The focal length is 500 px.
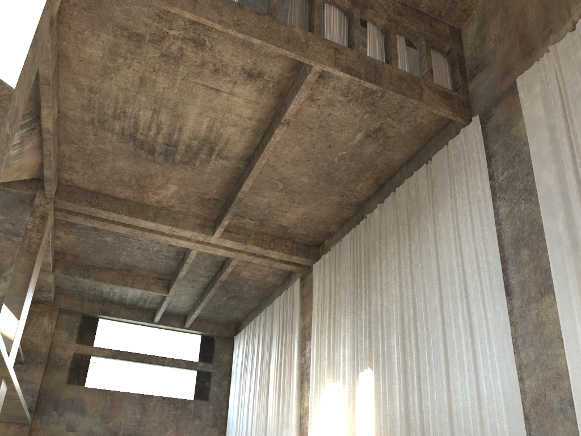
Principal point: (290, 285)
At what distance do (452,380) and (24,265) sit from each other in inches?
423

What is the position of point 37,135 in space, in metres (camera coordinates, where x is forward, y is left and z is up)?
(12.10, 6.15, 3.63)

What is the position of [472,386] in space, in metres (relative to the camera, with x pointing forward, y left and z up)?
(8.65, -3.16, -1.75)

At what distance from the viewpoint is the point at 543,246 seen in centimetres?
803

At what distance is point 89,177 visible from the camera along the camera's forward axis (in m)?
13.7

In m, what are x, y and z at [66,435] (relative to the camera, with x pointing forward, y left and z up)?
(20.22, 9.08, -6.07)

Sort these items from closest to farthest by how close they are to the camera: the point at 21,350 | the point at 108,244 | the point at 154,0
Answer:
the point at 154,0
the point at 108,244
the point at 21,350

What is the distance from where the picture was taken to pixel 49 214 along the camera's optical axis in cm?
1357

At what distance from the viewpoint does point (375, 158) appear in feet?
40.8

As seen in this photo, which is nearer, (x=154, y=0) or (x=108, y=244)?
(x=154, y=0)

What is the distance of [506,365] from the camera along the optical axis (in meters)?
8.07

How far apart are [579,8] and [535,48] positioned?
2.91 feet

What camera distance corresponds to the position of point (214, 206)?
14789 millimetres

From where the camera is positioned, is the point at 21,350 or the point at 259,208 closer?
the point at 259,208

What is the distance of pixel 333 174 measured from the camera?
1308cm

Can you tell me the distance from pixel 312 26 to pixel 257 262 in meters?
8.49

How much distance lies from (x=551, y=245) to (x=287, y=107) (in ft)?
19.0

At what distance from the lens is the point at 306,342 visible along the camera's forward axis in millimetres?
16167

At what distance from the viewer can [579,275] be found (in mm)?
7153

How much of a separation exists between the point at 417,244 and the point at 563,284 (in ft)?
13.1

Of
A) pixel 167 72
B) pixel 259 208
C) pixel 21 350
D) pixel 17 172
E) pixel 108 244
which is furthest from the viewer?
pixel 21 350

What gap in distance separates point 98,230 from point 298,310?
23.4ft

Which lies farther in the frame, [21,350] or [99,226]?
[21,350]
